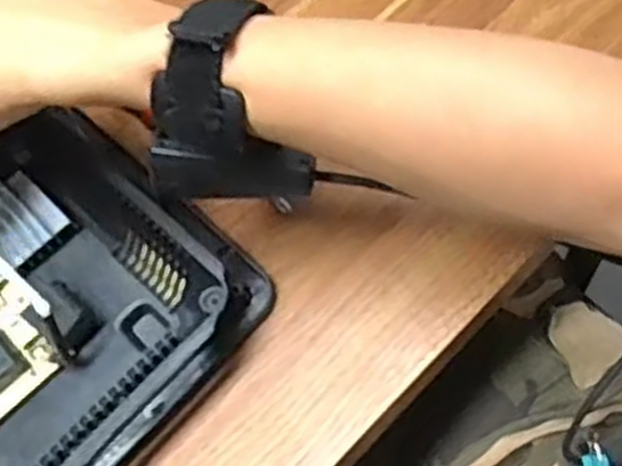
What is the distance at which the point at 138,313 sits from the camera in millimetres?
483

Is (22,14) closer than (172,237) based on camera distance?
Yes

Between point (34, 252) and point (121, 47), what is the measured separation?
0.606 feet

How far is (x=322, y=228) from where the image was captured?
0.496 metres

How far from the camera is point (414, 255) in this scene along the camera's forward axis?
0.477 m

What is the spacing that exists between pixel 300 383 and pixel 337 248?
0.248 feet

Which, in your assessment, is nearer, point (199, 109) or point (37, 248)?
point (199, 109)

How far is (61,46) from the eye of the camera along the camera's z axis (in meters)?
0.344

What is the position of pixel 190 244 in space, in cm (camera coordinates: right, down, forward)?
(-5.6, 0.5, 44.1)

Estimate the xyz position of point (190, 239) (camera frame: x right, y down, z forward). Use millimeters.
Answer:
(-56, 2, 442)

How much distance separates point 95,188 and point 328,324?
0.143m

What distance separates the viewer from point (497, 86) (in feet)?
0.977

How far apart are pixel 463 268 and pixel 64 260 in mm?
215

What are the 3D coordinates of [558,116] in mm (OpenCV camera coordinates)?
(87, -40, 291)

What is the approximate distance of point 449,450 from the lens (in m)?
0.605

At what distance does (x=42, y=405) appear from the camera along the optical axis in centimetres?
47.2

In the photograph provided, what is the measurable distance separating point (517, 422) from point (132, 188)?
30.2 cm

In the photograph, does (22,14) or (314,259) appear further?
(314,259)

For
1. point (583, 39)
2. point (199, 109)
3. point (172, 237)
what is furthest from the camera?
point (583, 39)

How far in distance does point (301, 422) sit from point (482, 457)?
17.6 cm

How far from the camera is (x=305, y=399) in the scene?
1.504 feet

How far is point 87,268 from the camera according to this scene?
49.6cm

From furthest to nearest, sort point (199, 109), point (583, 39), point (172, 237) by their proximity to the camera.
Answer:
1. point (583, 39)
2. point (172, 237)
3. point (199, 109)
